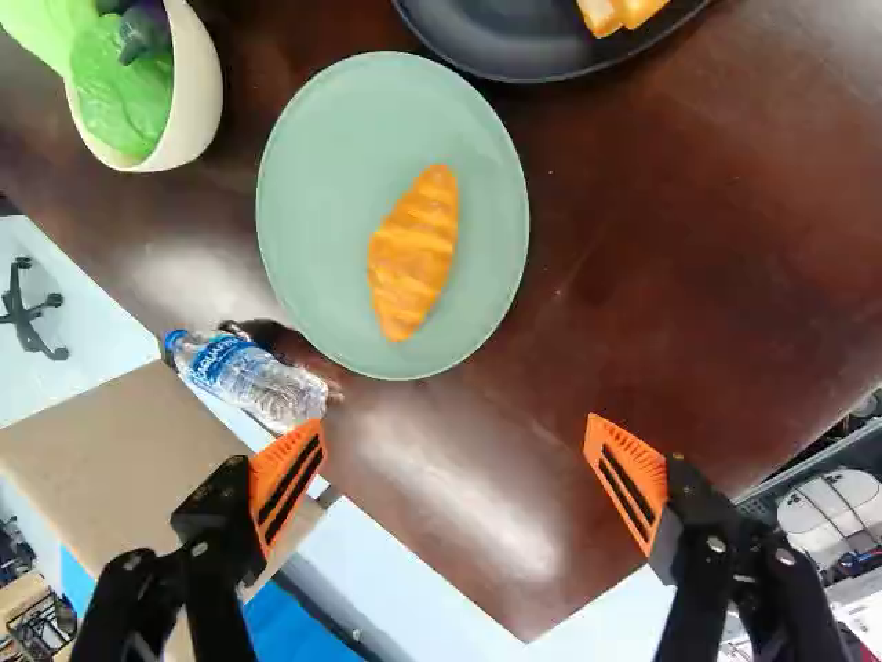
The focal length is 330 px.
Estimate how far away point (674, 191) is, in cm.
21.8
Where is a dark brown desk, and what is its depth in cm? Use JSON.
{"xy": [660, 235], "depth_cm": 22.7}
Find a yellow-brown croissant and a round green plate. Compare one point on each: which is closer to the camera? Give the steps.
Yellow-brown croissant: pixel (412, 253), depth: about 24.3 cm
Round green plate: pixel (312, 208), depth: about 30.1 cm
Depths: 24.3 < 30.1
Closer: yellow-brown croissant
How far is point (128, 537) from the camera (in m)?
0.487
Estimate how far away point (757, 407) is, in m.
0.234
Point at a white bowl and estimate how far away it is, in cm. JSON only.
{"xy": [203, 90], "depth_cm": 27.1}
